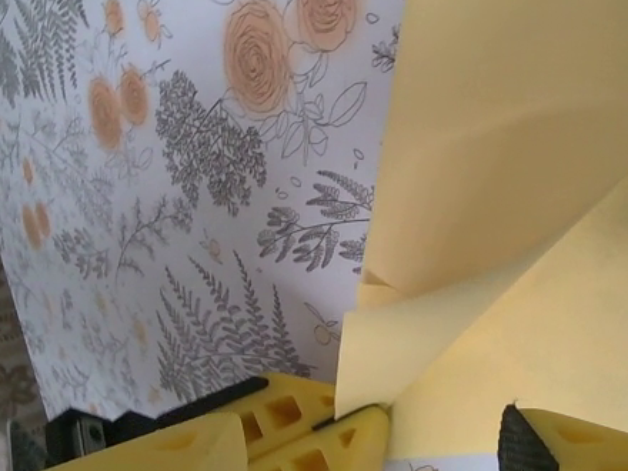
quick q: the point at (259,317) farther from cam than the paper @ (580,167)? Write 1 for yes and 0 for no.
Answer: 1
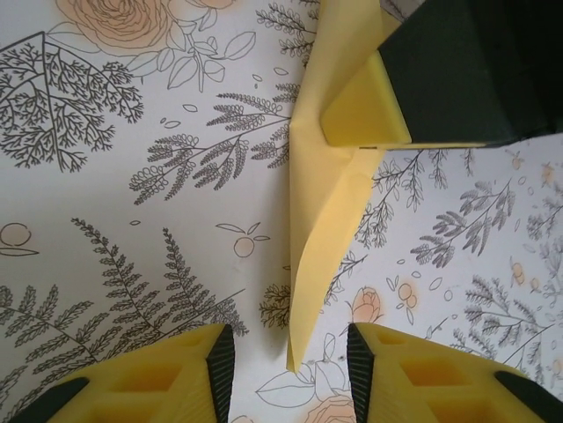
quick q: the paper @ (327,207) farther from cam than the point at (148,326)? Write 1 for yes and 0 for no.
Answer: 1
